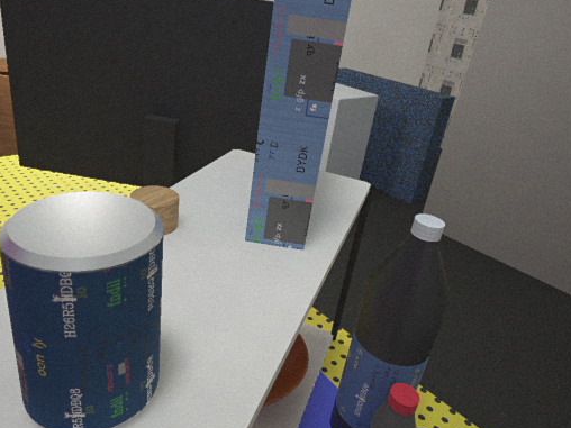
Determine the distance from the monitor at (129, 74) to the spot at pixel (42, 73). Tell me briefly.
15.7 cm

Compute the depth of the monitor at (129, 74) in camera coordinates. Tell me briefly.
Estimated at 74.4 cm.

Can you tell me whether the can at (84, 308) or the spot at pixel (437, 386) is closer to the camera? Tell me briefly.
The can at (84, 308) is nearer.

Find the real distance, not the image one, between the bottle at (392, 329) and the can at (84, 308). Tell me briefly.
Approximately 35.5 cm.

